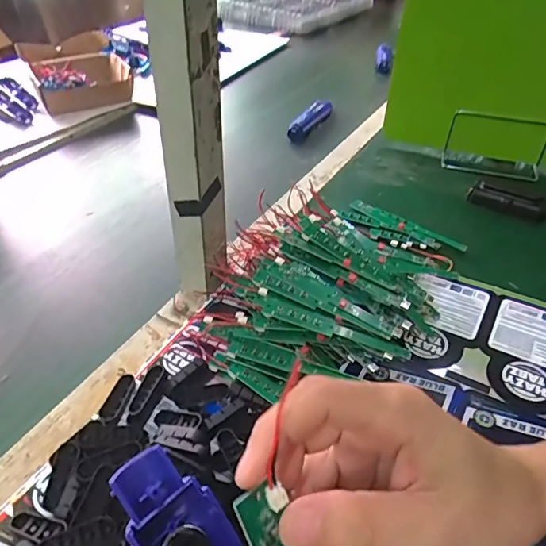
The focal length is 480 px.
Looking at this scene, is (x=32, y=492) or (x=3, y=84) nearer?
(x=32, y=492)

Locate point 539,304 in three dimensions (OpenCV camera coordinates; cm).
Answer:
(29.2, 3.4, 52.5)

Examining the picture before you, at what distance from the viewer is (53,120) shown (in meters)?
0.905

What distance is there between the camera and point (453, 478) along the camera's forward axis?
188mm

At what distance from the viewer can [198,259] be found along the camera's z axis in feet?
1.634

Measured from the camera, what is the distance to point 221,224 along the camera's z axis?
500mm

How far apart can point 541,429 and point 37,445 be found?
0.427 metres

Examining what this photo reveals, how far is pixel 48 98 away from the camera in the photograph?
915 millimetres

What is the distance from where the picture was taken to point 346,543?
177mm

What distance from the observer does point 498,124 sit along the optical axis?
81.8 cm

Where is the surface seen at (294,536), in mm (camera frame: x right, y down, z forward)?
(8, 98, 178)

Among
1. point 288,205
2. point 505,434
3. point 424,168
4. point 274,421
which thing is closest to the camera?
point 274,421

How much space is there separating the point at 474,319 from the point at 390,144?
0.451 m

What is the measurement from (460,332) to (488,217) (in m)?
0.310

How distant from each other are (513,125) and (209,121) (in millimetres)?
613

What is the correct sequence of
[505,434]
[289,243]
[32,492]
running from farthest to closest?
[289,243], [505,434], [32,492]

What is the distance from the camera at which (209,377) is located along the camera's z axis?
17.36 inches

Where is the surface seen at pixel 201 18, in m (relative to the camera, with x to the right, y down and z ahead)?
(-0.054, -0.194, 0.366)

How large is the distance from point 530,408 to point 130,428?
34.6 centimetres

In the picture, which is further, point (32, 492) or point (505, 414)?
point (505, 414)

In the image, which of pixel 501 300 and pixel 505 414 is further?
pixel 501 300

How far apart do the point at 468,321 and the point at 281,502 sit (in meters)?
0.386

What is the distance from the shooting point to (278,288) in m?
0.467
